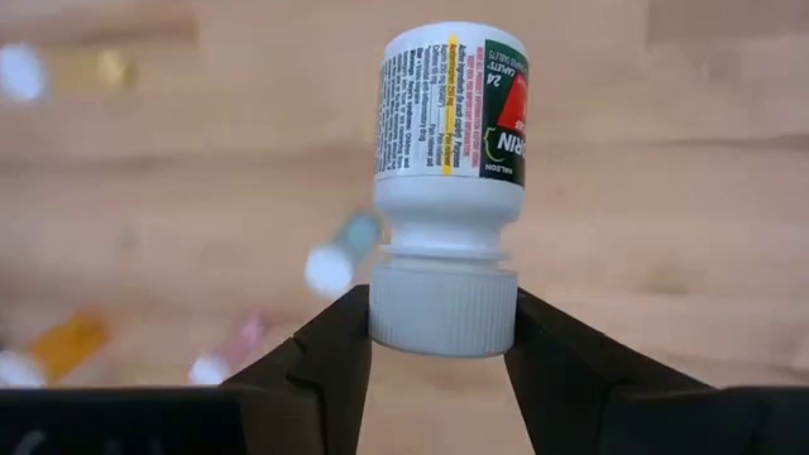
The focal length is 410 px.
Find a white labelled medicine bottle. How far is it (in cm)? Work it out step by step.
Position in the image: (453, 70)
Endpoints: (374, 186), (523, 192)
Span in the image = √((523 - 374)² + (192 - 186)²) = 149 px
Physical span ≈ 3.2 cm
Distance from the camera = focal length · physical span / span in the image = 410 · 3.2 / 149 = 8.8 cm
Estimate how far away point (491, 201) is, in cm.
8.3
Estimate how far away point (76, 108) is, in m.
0.285
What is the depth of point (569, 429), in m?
0.071
